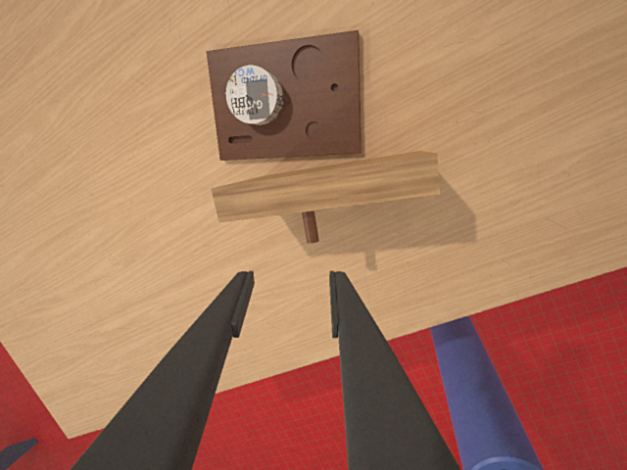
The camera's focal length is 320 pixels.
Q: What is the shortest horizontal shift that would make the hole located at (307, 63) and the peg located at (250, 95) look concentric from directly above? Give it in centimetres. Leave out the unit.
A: 5.9
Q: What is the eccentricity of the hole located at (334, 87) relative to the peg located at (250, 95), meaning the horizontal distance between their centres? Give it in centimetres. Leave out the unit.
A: 7.8
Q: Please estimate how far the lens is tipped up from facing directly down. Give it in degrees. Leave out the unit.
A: 20
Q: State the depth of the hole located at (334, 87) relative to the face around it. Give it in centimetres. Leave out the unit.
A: 0.5
